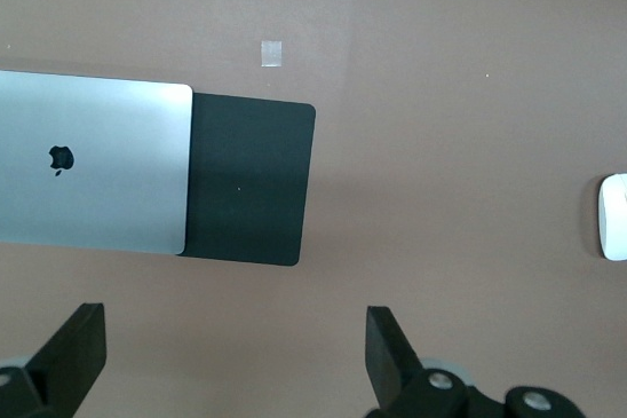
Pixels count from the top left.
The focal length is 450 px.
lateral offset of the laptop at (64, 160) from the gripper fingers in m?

left by 0.230

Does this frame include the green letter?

No.

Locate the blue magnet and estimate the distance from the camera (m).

Not in this picture.

